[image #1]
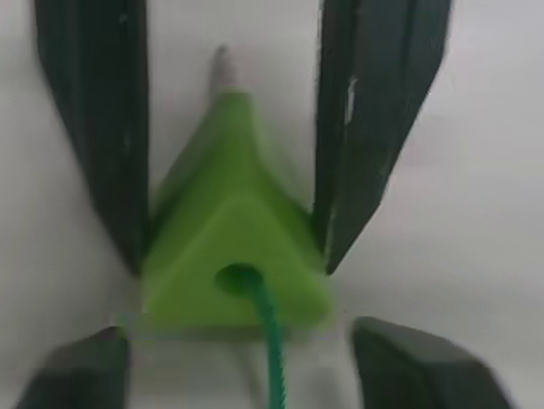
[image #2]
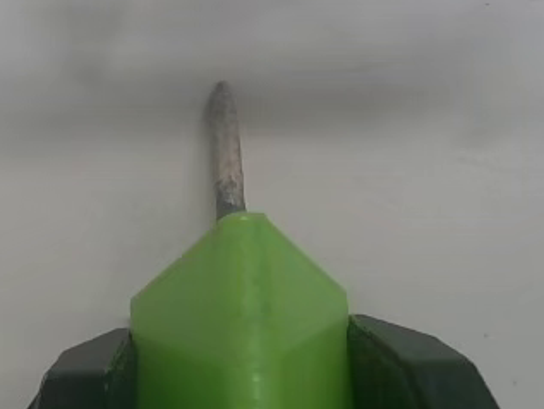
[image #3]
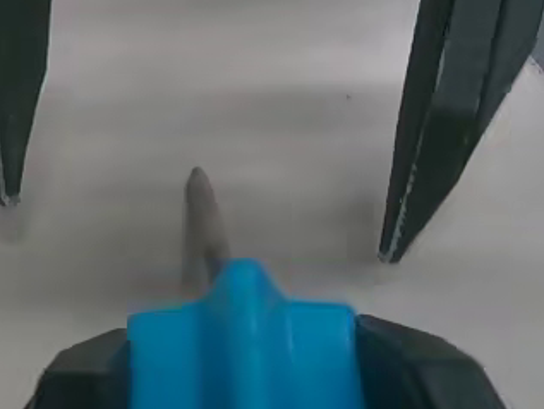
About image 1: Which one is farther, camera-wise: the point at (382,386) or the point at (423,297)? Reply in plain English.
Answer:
I'd go with the point at (423,297).
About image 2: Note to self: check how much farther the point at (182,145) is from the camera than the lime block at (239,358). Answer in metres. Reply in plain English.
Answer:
That's about 0.048 m.
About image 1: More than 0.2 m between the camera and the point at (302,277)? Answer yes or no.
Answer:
no
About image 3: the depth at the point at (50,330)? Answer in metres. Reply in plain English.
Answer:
About 0.115 m from the camera.
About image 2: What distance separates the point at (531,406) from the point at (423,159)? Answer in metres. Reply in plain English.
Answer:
Close to 0.046 m.
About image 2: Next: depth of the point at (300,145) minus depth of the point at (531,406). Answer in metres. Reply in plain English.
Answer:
Close to 0.026 m.
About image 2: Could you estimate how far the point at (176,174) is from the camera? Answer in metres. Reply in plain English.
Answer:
The point at (176,174) sits about 0.119 m away.
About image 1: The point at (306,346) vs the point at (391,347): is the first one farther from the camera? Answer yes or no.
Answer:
yes
